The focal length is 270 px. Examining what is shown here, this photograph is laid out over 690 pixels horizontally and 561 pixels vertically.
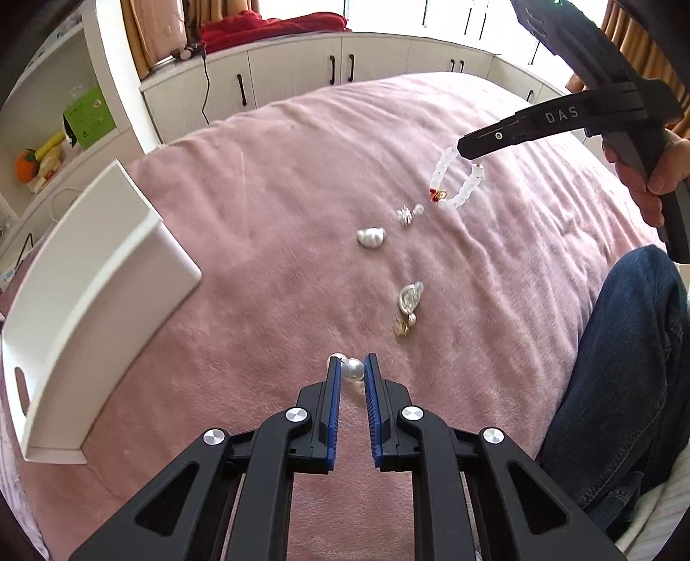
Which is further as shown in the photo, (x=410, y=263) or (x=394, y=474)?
(x=410, y=263)

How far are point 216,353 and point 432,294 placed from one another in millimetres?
196

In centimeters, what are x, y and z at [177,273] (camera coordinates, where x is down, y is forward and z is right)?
(-2.1, 19.4, -14.7)

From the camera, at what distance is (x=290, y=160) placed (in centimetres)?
30.0

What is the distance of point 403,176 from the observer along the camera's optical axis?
0.954ft

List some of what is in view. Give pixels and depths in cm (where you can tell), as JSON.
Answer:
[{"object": "bracelet", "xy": [456, 184]}, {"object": "silver pendant", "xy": [410, 297], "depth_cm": 22.8}, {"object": "gold earring", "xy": [404, 325], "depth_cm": 21.9}, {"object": "white open box", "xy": [99, 276]}]

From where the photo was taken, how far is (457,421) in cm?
18.1

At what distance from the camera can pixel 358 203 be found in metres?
0.27

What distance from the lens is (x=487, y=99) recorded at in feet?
1.32

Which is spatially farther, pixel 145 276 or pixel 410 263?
pixel 410 263

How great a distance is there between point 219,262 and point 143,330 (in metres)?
0.10

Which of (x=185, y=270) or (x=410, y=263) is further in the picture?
(x=410, y=263)

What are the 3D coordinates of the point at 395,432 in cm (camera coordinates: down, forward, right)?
(4.2, 7.4, 1.5)

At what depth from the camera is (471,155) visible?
0.527ft

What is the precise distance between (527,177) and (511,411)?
33.5 centimetres

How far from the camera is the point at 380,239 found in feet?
0.81

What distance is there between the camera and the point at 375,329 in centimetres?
21.9

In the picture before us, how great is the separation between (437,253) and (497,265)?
0.223ft
